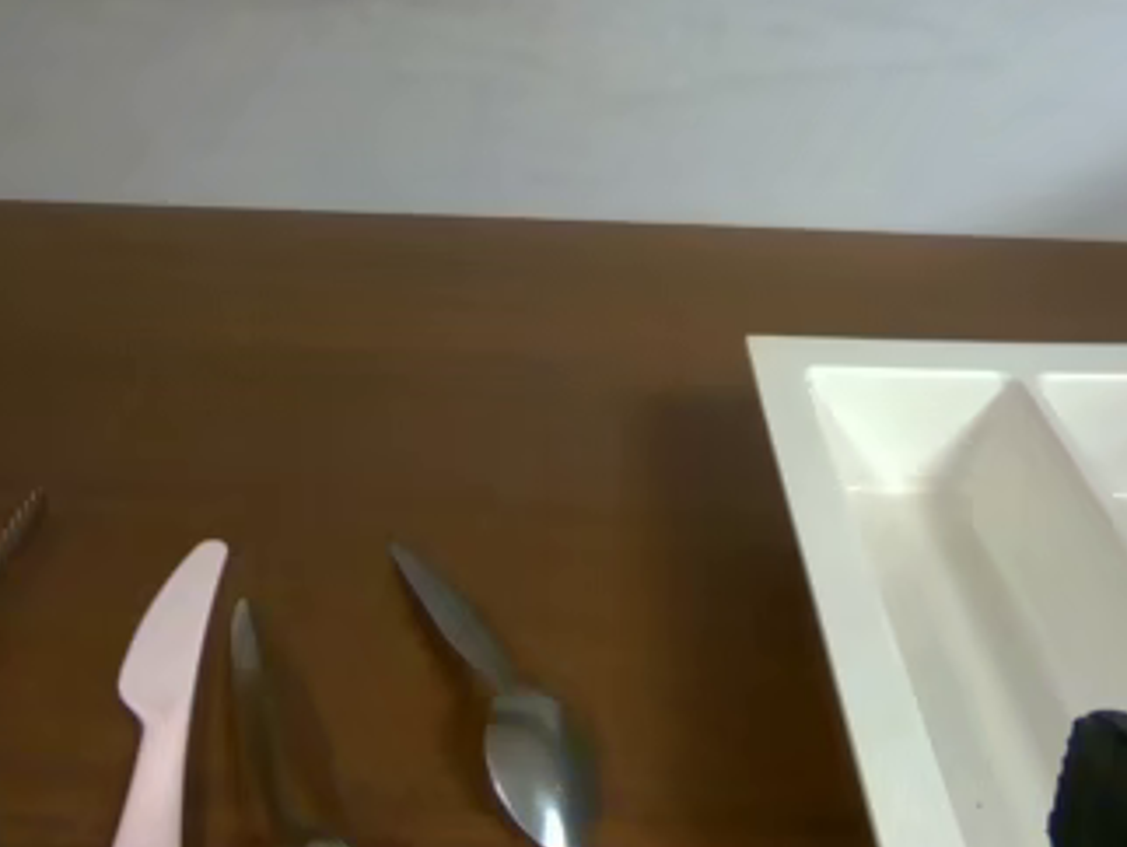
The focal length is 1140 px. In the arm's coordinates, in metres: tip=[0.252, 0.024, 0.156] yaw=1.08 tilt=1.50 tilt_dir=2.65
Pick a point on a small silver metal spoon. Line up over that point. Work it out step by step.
Small silver metal spoon: at (537, 747)
Where the gripper would land: below the image
Offset right in the image ≈ 0.004 m
Offset up in the image ≈ 0.135 m
Image right, in the arm's axes = (cos(yaw), sin(yaw)) = (cos(1.08), sin(1.08)) = (0.471, 0.882)
Image up, in the arm's axes = (-sin(yaw), cos(yaw)) = (-0.882, 0.471)
Move = offset right × image right + offset up × image up = 0.004 × (0.471, 0.882) + 0.135 × (-0.882, 0.471) = (-0.117, 0.067) m
Target = tip + move = (0.252, 0.024) + (-0.117, 0.067) = (0.135, 0.091) m
Distance to move = √((-0.117)² + 0.067²) = 0.135 m
Lined up already (within 0.02 m)? 0.135 ≥ 0.02, so no
